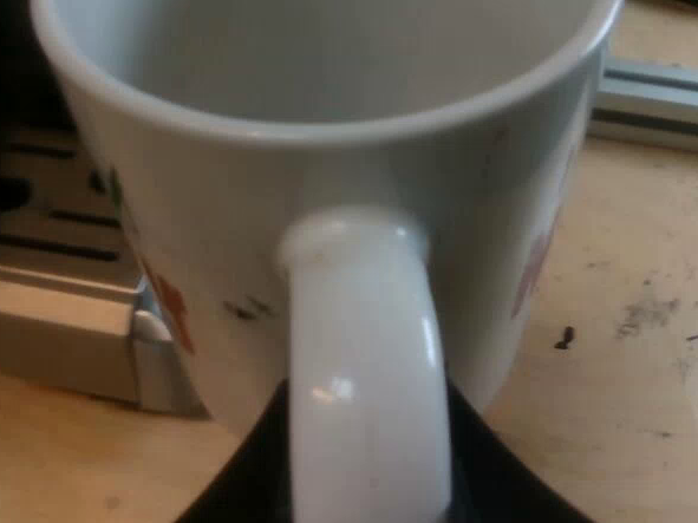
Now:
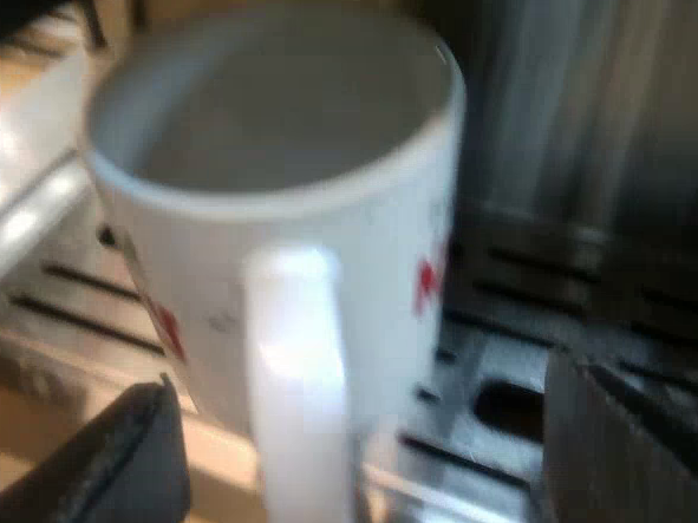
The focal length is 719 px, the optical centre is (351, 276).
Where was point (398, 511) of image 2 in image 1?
out of view
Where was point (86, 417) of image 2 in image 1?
out of view
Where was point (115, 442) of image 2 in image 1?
on the gripper
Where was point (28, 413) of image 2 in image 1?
out of view
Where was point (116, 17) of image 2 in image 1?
out of view
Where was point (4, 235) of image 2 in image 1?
out of view
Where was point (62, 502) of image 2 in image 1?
on the gripper
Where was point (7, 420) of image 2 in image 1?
out of view
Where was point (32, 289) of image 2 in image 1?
out of view
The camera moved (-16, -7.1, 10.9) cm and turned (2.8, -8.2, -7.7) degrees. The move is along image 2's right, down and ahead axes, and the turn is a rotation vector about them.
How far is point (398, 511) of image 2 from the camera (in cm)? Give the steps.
Match in image 1: out of view, so can't triangulate
Estimated depth ~ 18.7 cm
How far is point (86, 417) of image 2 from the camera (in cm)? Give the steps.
Match in image 1: out of view, so can't triangulate
Estimated depth ~ 20.8 cm
